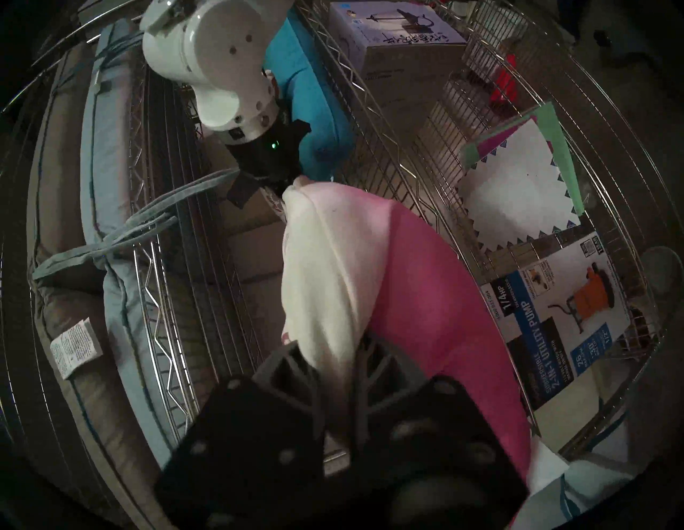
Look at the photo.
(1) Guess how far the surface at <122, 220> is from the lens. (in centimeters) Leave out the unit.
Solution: 31.4
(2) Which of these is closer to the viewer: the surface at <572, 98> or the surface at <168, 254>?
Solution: surface at <168, 254>
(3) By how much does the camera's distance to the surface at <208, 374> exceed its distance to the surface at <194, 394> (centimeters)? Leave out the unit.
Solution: 7.5
